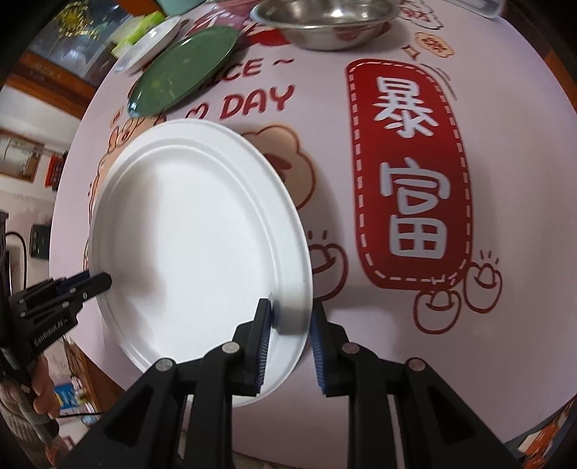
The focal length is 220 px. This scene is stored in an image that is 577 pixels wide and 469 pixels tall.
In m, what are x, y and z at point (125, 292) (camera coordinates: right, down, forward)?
(-0.163, 0.044, 0.172)

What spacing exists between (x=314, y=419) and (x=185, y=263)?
16.1 centimetres

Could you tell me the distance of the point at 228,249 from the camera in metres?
0.140

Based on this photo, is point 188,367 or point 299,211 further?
point 299,211

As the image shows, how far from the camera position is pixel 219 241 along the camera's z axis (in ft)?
0.465

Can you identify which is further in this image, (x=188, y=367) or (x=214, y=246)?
(x=214, y=246)

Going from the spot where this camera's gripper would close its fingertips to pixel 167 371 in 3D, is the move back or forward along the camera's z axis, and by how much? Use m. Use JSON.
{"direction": "back", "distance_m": 0.069}

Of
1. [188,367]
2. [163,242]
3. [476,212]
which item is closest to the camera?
[188,367]

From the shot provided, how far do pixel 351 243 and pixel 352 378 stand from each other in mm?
93

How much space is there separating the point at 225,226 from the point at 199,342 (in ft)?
0.308

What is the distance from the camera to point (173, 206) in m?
0.149

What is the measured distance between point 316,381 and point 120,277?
0.203 metres

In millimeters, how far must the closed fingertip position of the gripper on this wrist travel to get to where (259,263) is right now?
34

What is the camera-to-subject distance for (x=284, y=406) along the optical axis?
144 mm

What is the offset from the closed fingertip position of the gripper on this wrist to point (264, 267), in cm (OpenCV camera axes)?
(-1.6, -2.5, 0.3)

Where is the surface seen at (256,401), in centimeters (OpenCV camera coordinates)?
(-2.8, 12.8, 15.0)

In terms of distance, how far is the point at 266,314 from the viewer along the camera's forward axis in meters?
0.108

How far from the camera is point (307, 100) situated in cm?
15.6

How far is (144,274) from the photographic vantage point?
167mm

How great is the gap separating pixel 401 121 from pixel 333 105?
5.6 cm

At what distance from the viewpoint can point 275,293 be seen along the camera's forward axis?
122 mm

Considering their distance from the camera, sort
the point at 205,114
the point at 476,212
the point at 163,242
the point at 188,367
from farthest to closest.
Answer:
the point at 205,114, the point at 163,242, the point at 476,212, the point at 188,367

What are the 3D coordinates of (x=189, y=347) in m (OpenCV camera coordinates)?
(-0.082, 0.082, 0.155)

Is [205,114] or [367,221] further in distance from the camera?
[205,114]

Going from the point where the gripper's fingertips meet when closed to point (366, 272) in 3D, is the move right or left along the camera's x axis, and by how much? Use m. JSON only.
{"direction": "right", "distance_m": 0.050}

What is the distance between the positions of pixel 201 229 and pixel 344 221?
0.098 m

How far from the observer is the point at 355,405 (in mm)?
50
